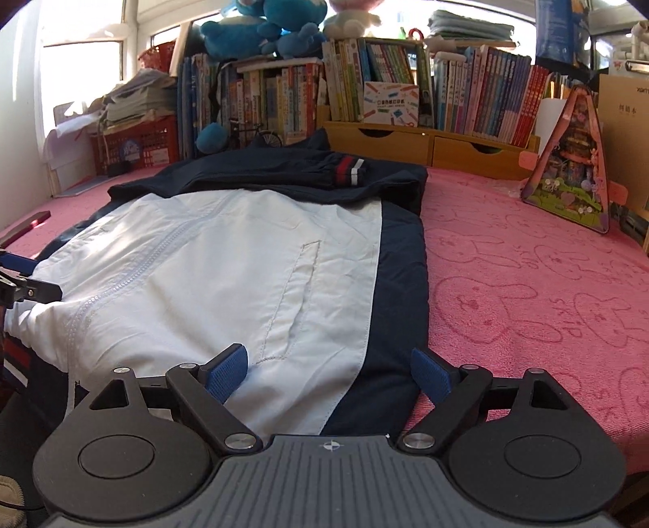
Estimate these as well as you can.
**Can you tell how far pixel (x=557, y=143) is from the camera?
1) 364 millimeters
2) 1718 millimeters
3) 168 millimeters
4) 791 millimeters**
1

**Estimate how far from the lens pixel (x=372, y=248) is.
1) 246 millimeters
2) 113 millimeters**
1

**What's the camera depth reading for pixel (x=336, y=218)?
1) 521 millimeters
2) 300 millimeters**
2

